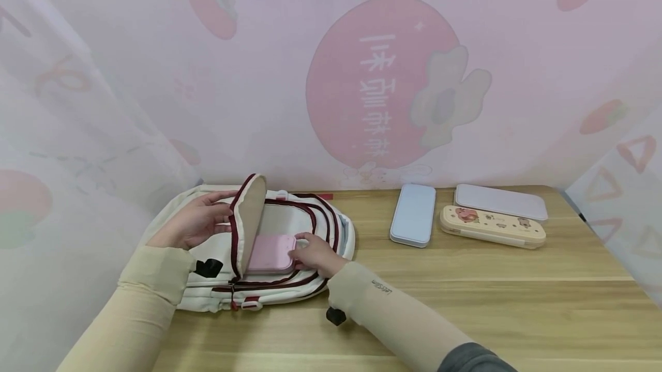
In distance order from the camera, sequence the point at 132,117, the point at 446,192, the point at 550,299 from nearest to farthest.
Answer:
the point at 550,299 < the point at 132,117 < the point at 446,192

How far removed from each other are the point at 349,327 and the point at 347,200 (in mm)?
353

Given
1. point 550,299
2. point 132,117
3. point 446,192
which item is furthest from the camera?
point 446,192

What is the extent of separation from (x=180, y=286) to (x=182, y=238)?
0.074 meters

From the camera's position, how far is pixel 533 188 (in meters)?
0.692

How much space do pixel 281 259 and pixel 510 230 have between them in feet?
1.636

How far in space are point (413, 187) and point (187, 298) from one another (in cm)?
57.3

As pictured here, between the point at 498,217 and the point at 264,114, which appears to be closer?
the point at 264,114

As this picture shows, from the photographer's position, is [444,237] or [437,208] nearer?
[444,237]

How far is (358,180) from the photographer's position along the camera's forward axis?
691mm

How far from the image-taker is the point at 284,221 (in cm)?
61.6

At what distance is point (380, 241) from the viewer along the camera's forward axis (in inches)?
23.49

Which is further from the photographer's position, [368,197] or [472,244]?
[368,197]

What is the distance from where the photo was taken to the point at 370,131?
543mm

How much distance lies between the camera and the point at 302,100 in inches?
19.15

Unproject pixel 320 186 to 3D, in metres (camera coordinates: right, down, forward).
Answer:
(-0.064, 0.001, 0.714)

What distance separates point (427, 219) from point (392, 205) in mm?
120

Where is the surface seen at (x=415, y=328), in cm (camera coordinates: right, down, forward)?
(9.5, 20.7, 32.8)

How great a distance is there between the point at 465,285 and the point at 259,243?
438 mm

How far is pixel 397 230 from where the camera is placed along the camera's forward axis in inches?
23.05

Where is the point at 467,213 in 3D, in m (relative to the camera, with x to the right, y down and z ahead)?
(0.296, 0.072, 0.596)

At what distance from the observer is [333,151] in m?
0.595

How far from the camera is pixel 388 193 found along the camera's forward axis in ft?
2.407
